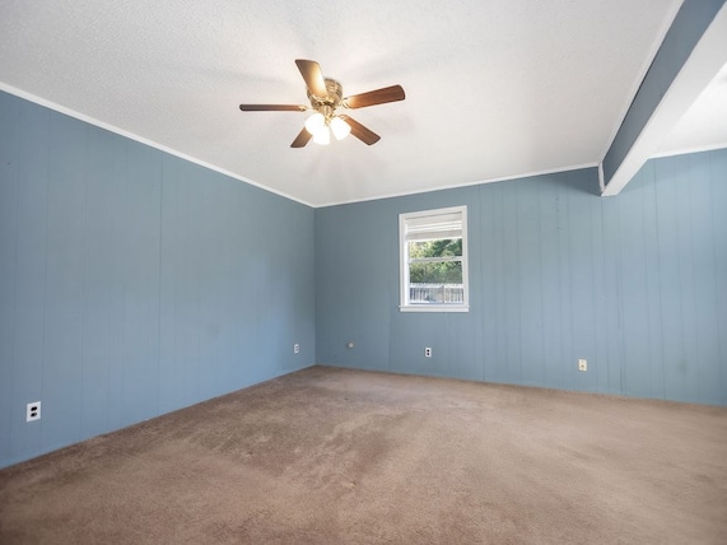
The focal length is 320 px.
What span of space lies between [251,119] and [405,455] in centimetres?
283

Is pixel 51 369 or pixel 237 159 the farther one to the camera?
pixel 237 159

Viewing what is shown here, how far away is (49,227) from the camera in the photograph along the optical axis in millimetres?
2334

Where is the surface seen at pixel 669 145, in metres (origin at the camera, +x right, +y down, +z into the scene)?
(3.02, -1.25, 3.13)

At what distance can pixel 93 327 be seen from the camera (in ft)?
8.35

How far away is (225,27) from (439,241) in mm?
3420

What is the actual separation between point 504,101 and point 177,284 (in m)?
3.34

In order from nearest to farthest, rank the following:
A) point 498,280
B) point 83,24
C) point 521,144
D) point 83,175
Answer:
point 83,24, point 83,175, point 521,144, point 498,280

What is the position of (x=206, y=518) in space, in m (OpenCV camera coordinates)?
(-0.80, 1.26, 1.62)

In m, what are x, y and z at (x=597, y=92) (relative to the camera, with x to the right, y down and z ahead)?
(1.65, -1.27, 2.24)

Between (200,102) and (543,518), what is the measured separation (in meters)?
3.37

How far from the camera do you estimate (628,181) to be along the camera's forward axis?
3.09 m

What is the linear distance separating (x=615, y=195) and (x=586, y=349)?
1723 mm

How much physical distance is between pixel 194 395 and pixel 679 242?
17.0 feet

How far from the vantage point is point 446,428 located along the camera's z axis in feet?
8.78

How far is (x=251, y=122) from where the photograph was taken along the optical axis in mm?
2638

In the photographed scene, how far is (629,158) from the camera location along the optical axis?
2520 millimetres

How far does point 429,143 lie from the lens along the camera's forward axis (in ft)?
10.0

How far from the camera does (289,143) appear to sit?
3.01 metres

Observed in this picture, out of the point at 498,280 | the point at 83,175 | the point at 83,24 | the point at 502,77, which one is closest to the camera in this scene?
the point at 83,24

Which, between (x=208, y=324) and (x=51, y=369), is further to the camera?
(x=208, y=324)

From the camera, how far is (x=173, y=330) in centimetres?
312

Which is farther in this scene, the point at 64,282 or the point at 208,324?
the point at 208,324
